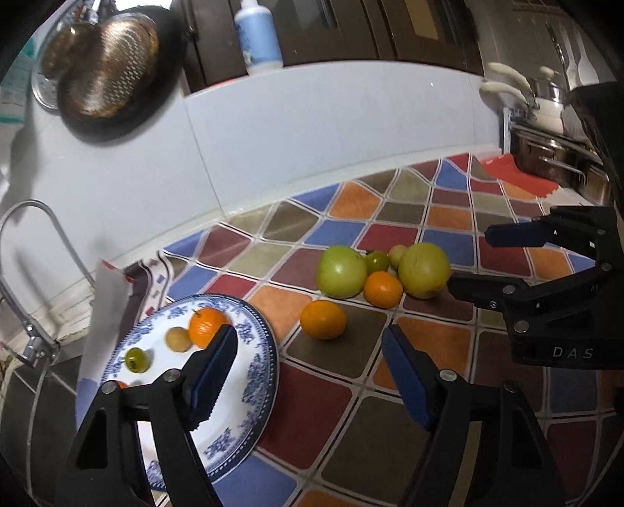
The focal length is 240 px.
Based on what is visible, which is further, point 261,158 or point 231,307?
point 261,158

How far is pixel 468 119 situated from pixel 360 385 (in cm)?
59.2

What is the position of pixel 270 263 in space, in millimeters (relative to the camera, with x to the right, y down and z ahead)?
(-49, -2, 303)

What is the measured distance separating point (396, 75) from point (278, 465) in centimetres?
53.6

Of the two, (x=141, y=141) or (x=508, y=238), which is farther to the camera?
(x=141, y=141)

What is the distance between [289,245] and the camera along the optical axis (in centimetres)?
32.6

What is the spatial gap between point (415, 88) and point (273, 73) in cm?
26.6

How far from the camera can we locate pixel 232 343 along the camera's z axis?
10.6cm

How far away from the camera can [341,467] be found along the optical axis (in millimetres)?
108

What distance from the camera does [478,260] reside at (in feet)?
0.723

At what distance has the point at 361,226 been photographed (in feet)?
1.083

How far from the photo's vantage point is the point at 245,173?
337 mm

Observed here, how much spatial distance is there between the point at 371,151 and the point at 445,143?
198 millimetres

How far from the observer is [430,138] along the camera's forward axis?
393 mm

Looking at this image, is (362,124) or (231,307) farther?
(362,124)

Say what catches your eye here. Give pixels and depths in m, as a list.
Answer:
- blue-rimmed plate [257,394]: 0.153 m

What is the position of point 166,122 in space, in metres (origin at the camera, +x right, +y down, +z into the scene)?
(-0.204, -0.204, 0.253)

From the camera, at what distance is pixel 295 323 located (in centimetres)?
21.6
